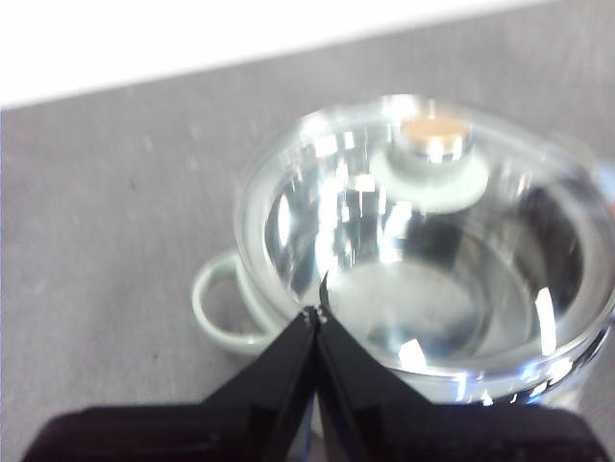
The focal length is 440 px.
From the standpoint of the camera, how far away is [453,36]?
0.781 metres

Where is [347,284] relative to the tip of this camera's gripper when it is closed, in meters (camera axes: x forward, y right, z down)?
(0.275, 0.031, 0.023)

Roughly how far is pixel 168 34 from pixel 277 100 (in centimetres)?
20.7

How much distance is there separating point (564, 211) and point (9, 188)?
23.55 inches

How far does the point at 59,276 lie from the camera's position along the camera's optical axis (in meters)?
0.435

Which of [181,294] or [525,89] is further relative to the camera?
[525,89]

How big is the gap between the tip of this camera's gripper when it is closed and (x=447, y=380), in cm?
11.1

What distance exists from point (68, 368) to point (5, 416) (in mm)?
54

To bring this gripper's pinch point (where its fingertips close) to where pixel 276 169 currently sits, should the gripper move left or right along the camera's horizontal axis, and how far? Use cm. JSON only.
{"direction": "left", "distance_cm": 2.9}

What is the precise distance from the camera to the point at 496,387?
0.214 metres

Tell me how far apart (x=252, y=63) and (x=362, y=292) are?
1.670 ft

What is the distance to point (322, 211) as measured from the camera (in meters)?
0.359

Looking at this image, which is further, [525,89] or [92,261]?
[525,89]

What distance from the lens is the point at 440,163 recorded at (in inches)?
9.22

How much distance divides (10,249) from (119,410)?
50.4cm

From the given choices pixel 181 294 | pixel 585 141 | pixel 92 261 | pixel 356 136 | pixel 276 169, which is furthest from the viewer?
pixel 585 141

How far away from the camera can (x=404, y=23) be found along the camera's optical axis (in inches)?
32.72

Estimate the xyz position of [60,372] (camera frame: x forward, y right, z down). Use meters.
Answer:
(0.364, -0.211, 0.116)

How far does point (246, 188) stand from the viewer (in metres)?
0.302

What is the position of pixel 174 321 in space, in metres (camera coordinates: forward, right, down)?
(0.394, -0.126, 0.081)

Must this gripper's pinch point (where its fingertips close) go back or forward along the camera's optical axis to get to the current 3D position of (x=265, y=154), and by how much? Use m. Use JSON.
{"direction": "forward", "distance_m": 0.191}

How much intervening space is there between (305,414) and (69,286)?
1.305ft

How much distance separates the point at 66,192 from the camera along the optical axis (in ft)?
1.736

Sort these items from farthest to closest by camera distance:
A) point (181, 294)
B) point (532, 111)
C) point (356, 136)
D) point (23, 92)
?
point (23, 92), point (532, 111), point (181, 294), point (356, 136)

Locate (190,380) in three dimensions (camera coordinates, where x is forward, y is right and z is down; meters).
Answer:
(0.355, -0.101, 0.121)

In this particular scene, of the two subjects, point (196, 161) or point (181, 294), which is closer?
point (181, 294)

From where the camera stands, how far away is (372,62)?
0.730 m
